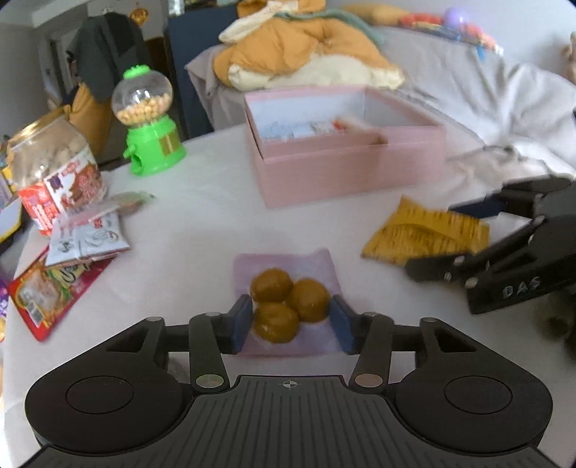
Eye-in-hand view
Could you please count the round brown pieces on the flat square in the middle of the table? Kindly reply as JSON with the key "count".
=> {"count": 3}
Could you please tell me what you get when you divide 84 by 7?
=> Twelve
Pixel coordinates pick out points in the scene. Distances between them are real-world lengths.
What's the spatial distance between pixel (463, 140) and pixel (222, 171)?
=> 64.2 cm
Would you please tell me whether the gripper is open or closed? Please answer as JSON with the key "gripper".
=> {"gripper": "open"}
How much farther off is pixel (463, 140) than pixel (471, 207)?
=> 39.0 cm
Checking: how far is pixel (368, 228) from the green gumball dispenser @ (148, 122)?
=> 29.9 cm
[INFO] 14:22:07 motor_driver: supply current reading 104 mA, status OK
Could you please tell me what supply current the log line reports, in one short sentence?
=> The log reports a supply current of 104 mA.
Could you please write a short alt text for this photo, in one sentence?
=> A black gripper reaches over a white table with snack packets, an open box and a small gumball machine.
